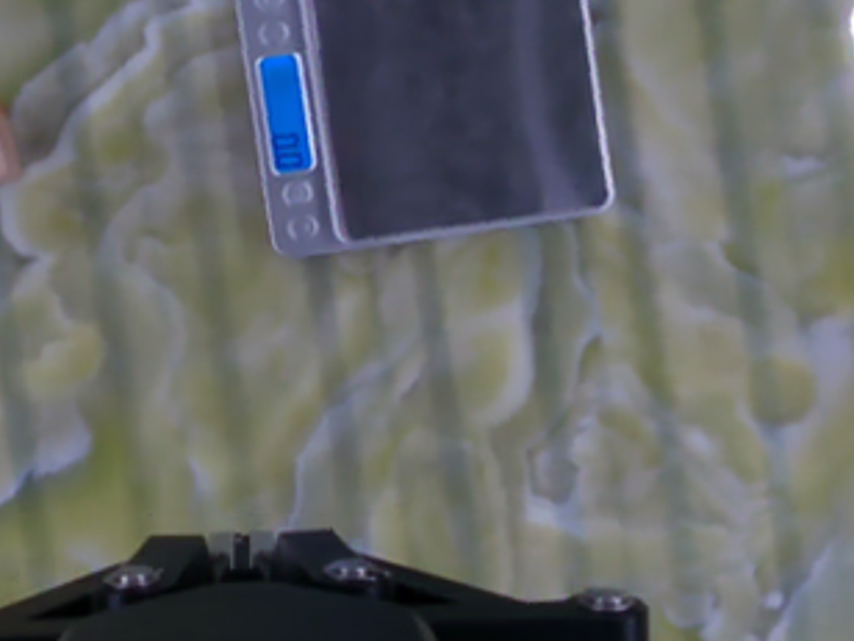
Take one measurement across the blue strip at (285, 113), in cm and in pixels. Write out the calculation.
Physical span ≈ 4.4 cm
Opposite edges: (278, 55), (294, 173)
Span in pixels = √((294 - 278)² + (173 - 55)²) = 119 px
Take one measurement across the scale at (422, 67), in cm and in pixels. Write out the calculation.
Physical span ≈ 12.6 cm
Opposite edges: (254, 117), (595, 71)
Span in pixels = √((595 - 254)² + (117 - 71)²) = 344 px
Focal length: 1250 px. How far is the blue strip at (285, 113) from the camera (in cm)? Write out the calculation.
Distance = focal length × physical span / span in pixels = 1250 × 4.4 / 119 = 46.2 cm
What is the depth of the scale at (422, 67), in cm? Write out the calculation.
Distance = focal length × physical span / span in pixels = 1250 × 12.6 / 344 = 45.8 cm
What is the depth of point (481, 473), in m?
0.48
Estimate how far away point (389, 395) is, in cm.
47.6
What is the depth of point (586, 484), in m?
0.48
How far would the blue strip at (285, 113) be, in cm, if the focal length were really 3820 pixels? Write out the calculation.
Distance = focal length × physical span / span in pixels = 3820 × 4.4 / 119 = 141.2 cm
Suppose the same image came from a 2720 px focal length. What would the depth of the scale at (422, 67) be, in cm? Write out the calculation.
Distance = focal length × physical span / span in pixels = 2720 × 12.6 / 344 = 99.6 cm
